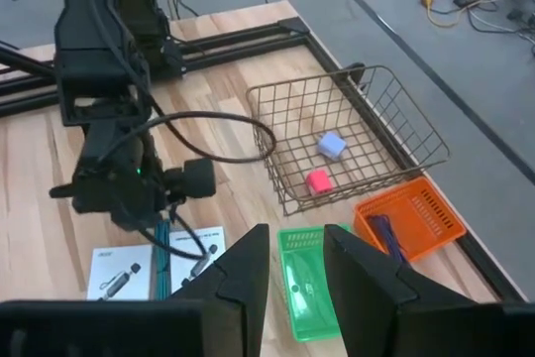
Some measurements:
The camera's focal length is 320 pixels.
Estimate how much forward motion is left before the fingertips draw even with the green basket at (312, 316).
279mm
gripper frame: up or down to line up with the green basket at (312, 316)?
down
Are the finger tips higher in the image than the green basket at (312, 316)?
yes
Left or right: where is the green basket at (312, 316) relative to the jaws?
right
